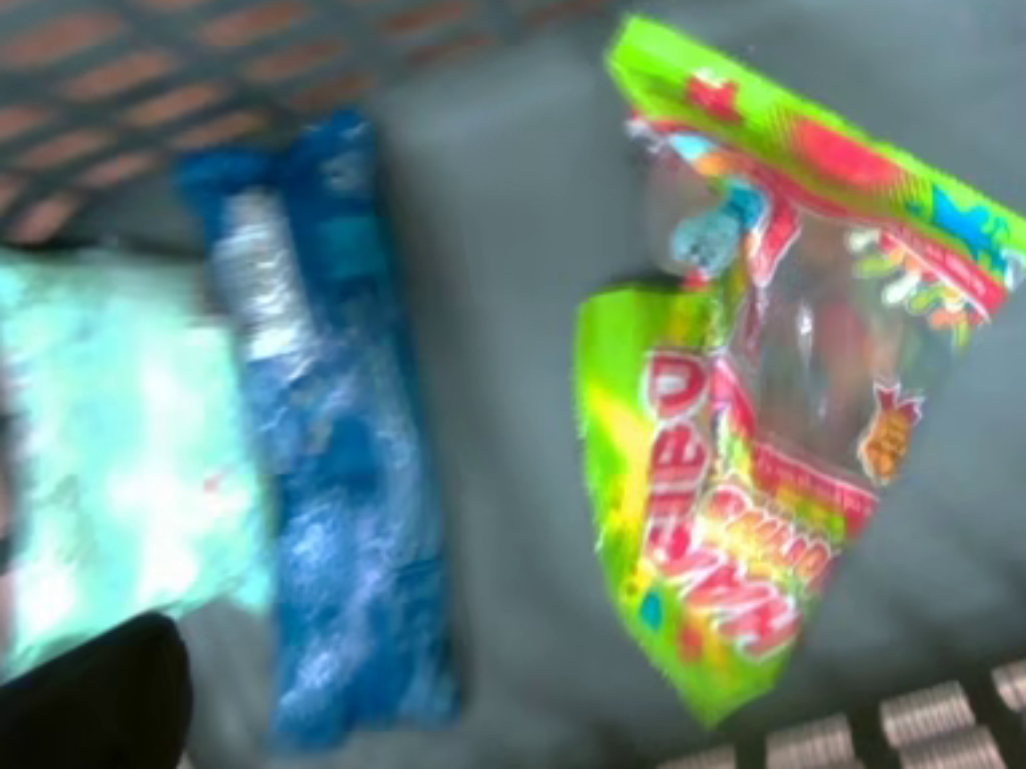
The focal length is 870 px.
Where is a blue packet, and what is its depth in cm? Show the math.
Pixel: (285, 204)
Edges: (277, 155), (373, 725)
Span in the image = √((373 - 277)² + (725 - 155)²) = 578 px
Physical span ≈ 17.8 cm
Depth = focal length × physical span / span in the image = 870 × 17.8 / 578 = 26.8 cm
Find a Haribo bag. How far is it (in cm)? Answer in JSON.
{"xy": [759, 371], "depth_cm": 23.9}
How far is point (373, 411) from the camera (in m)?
0.262
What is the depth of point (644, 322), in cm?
25.6
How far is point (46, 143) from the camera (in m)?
0.230
